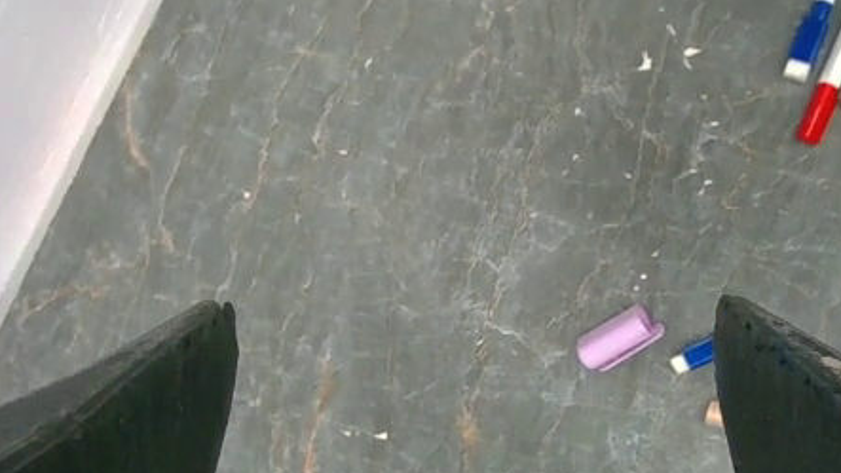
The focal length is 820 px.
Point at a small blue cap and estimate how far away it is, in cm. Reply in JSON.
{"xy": [813, 27], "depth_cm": 41.5}
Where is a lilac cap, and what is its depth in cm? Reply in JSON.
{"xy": [627, 333], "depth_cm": 42.3}
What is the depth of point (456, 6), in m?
0.51
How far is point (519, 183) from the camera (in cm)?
47.7
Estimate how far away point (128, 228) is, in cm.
59.0
